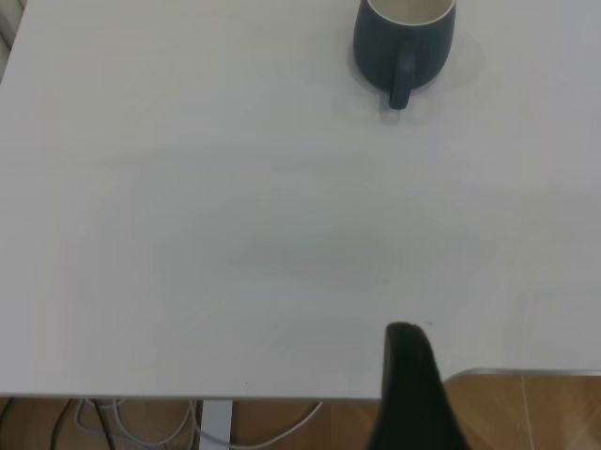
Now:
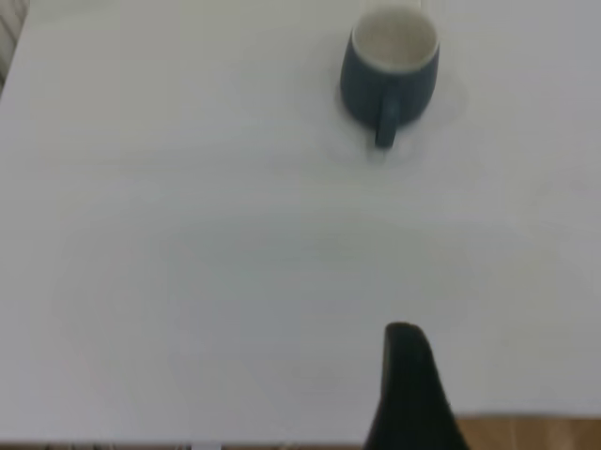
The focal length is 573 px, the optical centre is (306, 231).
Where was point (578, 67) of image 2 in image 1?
[599, 28]
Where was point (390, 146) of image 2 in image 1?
[404, 108]
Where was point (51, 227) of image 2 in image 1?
[60, 187]
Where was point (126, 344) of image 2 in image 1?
[135, 302]
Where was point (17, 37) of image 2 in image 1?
[27, 2]
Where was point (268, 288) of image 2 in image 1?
[279, 248]
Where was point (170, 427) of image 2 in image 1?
[180, 384]
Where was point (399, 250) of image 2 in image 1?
[414, 211]
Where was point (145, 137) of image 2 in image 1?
[155, 98]
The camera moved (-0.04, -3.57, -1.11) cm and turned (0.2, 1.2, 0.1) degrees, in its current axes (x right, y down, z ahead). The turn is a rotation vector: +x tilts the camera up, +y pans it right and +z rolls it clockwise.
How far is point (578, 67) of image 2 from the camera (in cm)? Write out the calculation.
Match in image 1: (599, 28)
Lens distortion: small
With the camera's turn undone = (599, 28) rotated by (-0.2, -1.2, -0.1) degrees = (583, 32)
Parallax in y = 32 - 67 = -35 px
Pixels from centre = 32 - 231 = -199 px
Depth = (focal length * move down - pixels from centre * move ahead) / parallax = (573 * (-3.57) - (-199) * (-1.11)) / (-35) = (-2045.61 - 220.89) / (-35) = -2266.5 / (-35) = 64.8 cm
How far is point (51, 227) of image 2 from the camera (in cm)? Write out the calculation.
Match in image 1: (60, 187)
Lens distortion: small
With the camera's turn undone = (60, 187) rotated by (-0.2, -1.2, -0.1) degrees = (46, 189)
Parallax in y = 189 - 227 = -38 px
Pixels from centre = 189 - 231 = -42 px
Depth = (focal length * move down - pixels from centre * move ahead) / parallax = (573 * (-3.57) - (-42) * (-1.11)) / (-38) = (-2045.61 - 46.62) / (-38) = -2092.23 / (-38) = 55.1 cm
